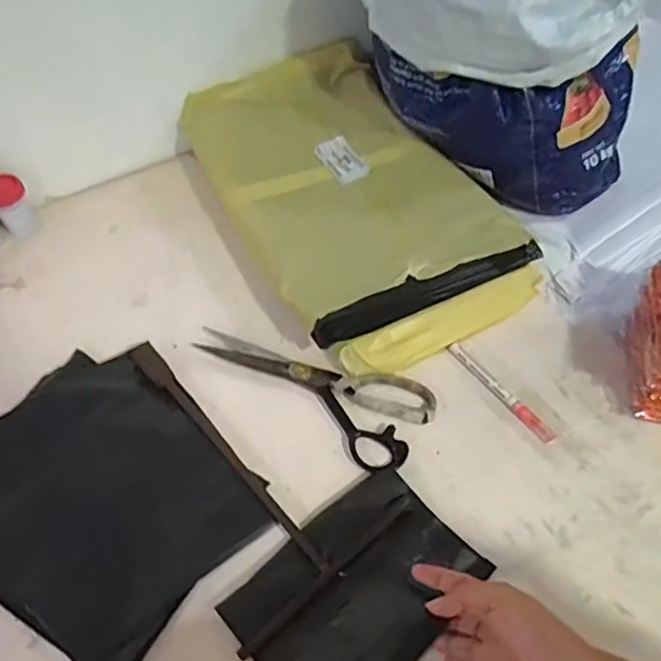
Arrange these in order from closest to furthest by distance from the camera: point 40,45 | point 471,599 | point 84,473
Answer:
point 471,599 < point 84,473 < point 40,45

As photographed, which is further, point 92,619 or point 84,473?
point 84,473

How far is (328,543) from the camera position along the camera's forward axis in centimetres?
50.8

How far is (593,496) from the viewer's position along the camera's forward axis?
53.9cm

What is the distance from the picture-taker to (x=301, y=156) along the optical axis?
0.714 metres

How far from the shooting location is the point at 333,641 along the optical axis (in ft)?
1.538

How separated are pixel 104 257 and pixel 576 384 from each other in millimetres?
548

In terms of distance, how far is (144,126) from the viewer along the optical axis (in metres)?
0.790

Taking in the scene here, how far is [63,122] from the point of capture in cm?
75.2

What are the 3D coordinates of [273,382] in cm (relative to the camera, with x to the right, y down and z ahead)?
(-5.7, 5.2, 60.3)

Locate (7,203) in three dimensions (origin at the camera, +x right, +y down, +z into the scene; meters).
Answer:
(-0.371, -0.146, 0.695)

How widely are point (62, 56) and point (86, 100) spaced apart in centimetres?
5.5

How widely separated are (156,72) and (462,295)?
0.498 meters

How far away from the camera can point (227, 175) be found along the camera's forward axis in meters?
0.698

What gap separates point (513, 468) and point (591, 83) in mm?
401

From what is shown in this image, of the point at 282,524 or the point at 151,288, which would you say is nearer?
the point at 282,524

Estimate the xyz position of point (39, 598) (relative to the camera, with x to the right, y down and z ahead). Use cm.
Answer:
(-24.0, 22.1, 49.8)

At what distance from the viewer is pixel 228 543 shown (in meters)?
0.523

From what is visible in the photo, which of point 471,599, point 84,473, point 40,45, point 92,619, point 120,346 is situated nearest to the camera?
point 471,599

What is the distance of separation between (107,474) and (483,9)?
535mm

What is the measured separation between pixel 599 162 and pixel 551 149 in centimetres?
7.8

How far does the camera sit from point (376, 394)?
0.593 meters

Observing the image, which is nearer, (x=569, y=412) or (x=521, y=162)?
(x=569, y=412)
